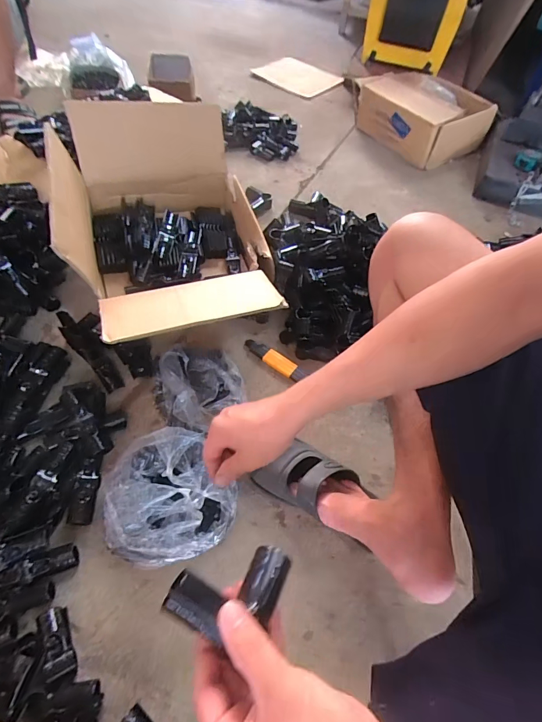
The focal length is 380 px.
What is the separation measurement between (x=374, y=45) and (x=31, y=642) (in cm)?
198.1

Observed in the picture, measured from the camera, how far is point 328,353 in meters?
0.76

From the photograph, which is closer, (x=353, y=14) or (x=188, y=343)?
(x=188, y=343)

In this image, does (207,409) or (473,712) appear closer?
(473,712)

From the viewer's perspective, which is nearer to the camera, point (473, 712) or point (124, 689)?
point (473, 712)

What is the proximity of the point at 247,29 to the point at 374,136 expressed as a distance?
1.43m

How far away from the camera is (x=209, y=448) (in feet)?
1.46

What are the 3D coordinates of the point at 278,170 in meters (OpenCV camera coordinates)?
(0.024, -0.594, 1.188)

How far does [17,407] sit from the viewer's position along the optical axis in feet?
2.19

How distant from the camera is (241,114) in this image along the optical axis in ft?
4.27

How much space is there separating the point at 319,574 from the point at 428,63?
5.739 feet

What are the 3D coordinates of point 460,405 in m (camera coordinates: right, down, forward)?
(0.281, 0.066, 0.567)

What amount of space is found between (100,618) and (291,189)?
1.10 m

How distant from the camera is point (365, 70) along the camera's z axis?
157.4 centimetres

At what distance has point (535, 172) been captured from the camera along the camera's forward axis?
1110 millimetres

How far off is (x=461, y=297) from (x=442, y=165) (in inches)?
44.86

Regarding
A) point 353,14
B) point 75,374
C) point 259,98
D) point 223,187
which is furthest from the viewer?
point 353,14

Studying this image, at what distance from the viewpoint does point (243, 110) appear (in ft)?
4.33

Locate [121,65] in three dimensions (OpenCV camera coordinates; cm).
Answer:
(-58.2, -115.4, 148.9)

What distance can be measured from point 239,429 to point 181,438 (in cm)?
23.6

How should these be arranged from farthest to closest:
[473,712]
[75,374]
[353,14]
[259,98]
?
[353,14], [259,98], [75,374], [473,712]

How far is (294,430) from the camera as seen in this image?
404 mm

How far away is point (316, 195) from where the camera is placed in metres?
1.04
